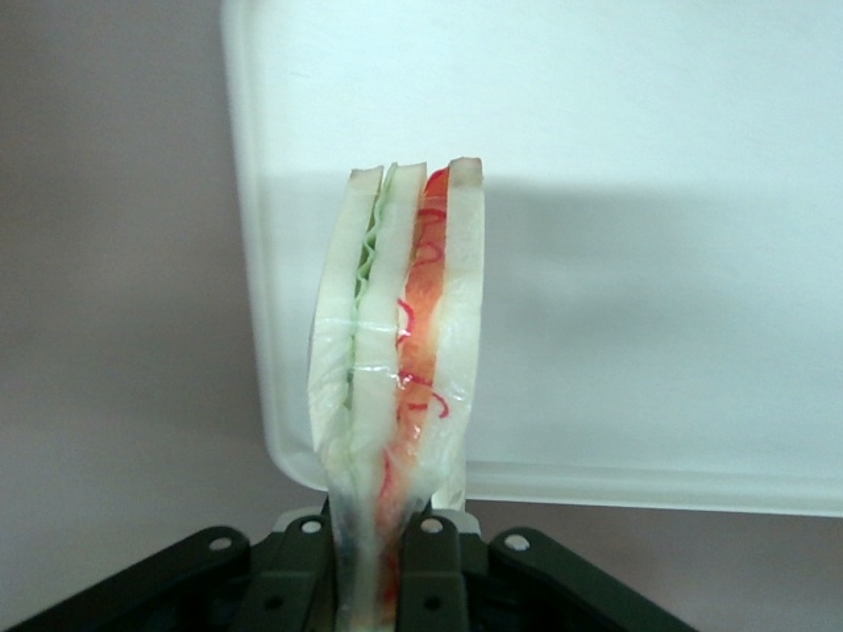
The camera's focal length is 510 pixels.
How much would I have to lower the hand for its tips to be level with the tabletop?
11.1 cm

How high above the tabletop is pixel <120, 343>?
0.0 cm

